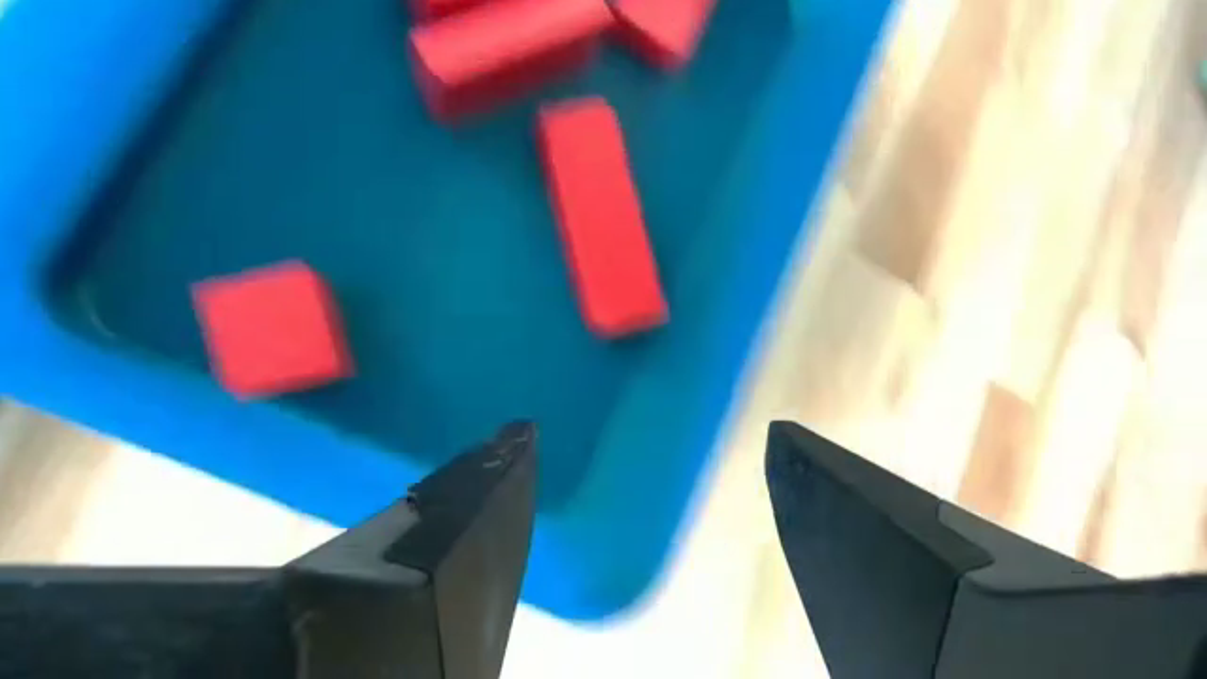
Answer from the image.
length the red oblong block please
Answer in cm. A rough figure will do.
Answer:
8
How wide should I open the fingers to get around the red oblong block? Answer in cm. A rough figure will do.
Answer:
3
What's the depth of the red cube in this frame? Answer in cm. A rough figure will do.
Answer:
17
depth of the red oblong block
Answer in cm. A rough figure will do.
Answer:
20
